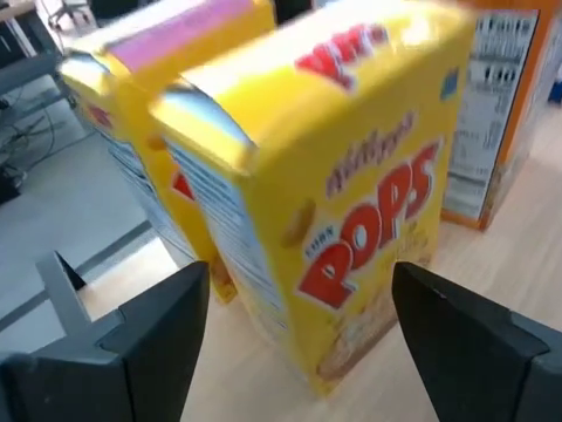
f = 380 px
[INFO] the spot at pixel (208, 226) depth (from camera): 11.0 cm.
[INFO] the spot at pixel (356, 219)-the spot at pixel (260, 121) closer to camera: The spot at pixel (260, 121).
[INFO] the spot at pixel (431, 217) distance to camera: 13.6 cm.
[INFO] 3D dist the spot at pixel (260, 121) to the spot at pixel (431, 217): 8.8 cm.
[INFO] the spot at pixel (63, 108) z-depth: 310.7 cm.
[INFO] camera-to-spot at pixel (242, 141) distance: 7.1 cm.
